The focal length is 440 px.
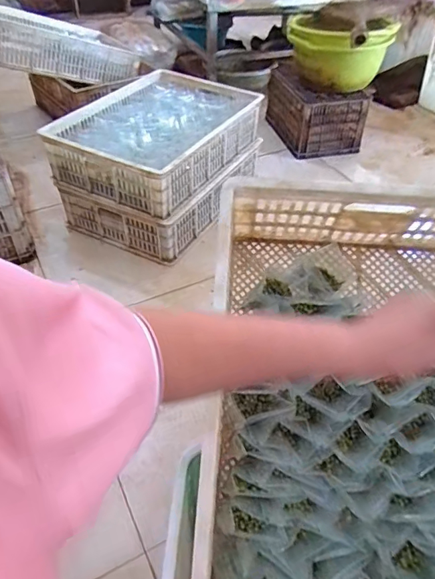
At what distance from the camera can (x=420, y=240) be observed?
70.7 cm

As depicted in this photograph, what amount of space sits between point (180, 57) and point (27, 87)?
35.31 inches

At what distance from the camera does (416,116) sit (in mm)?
2250

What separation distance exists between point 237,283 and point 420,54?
2.210 metres

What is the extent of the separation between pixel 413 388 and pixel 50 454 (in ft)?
1.512

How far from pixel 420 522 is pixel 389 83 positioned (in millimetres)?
2410

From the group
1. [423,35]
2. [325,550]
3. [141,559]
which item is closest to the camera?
[325,550]

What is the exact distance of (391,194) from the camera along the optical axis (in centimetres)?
59.8

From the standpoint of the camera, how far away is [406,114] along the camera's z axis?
228.9 centimetres

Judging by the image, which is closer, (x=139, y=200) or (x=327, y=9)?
(x=139, y=200)

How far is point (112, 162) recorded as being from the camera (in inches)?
47.70

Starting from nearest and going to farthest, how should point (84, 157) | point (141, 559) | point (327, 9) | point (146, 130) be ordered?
point (141, 559) → point (84, 157) → point (146, 130) → point (327, 9)

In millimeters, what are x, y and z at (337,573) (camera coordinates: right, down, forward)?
(131, 311, 486)

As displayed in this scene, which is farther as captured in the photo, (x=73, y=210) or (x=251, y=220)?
(x=73, y=210)

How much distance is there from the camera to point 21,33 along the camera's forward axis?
1709 millimetres

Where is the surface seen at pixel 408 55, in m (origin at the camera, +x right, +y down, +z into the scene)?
(0.991, -1.213, 2.307)

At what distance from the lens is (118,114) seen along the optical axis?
146.0 cm

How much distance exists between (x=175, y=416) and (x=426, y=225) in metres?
0.635

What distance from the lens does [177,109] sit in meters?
1.525

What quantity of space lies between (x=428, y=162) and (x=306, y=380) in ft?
5.521

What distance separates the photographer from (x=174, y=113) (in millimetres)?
1523

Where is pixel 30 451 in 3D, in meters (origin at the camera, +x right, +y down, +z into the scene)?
(-0.081, 0.070, 0.192)

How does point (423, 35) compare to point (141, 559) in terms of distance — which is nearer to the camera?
point (141, 559)
